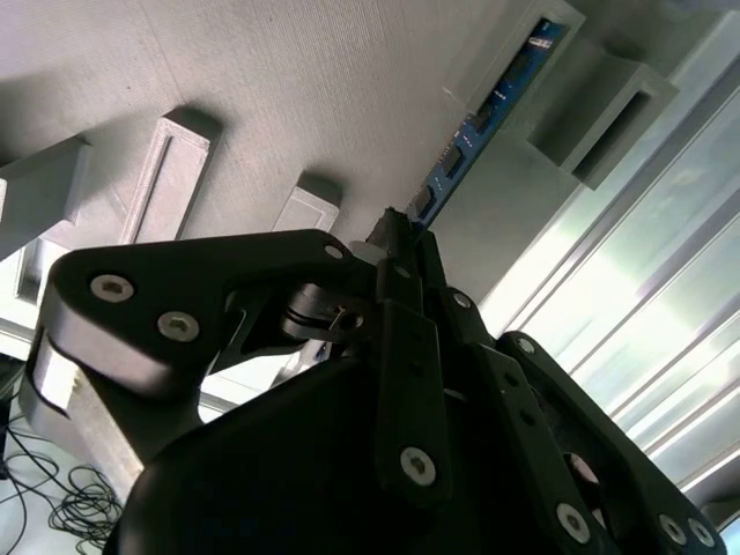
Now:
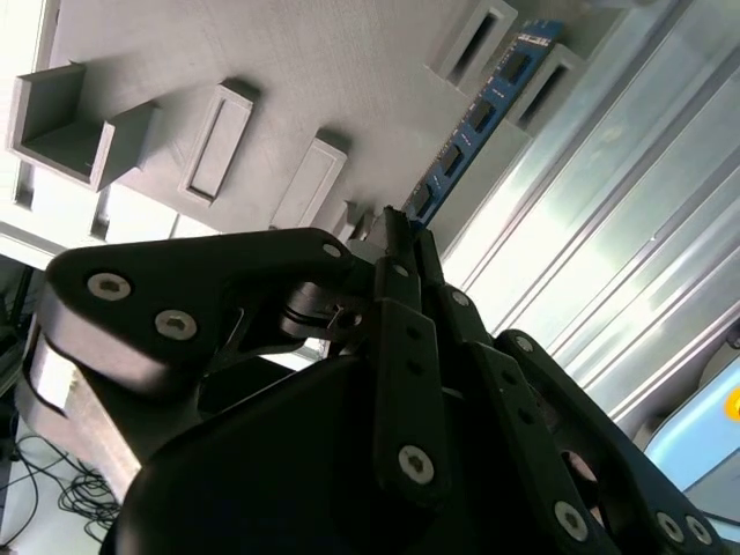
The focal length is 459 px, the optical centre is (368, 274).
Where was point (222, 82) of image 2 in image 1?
[169, 113]
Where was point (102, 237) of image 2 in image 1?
[33, 298]
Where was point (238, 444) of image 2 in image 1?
on the gripper
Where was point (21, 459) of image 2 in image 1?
[9, 478]
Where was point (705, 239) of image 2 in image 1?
out of view
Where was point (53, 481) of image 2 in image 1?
[43, 500]
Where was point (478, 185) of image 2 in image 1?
[511, 241]
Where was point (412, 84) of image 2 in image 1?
[427, 114]
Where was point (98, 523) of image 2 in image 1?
[90, 542]
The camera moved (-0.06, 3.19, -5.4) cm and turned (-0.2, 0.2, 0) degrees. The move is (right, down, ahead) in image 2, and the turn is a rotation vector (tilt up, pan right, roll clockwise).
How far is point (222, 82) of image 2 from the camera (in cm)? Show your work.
Same point in image 1: (169, 113)
Lens distortion: small
Corrected for the turn = (169, 113) rotated by (0.2, -0.2, 0) degrees = (167, 111)
Parallax in x = 167 − 222 = -55 px
Pixels from centre = 167 − 368 = -201 px
Depth = (focal length × move right − pixels from centre × move ahead) / parallax = (459 × (-0.06) − (-201) × (-5.4)) / (-55) = (-27.54 − 1085.4) / (-55) = -1112.94 / (-55) = 20.2 cm
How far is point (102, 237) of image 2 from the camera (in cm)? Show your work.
Same point in image 1: (33, 298)
Lens distortion: small
Corrected for the turn = (33, 298) rotated by (0.2, -0.2, 0) degrees = (31, 296)
Parallax in x = 31 − 102 = -71 px
Pixels from centre = 31 − 368 = -337 px
Depth = (focal length × move right − pixels from centre × move ahead) / parallax = (459 × (-0.06) − (-337) × (-5.4)) / (-71) = (-27.54 − 1819.8) / (-71) = -1847.34 / (-71) = 26.0 cm
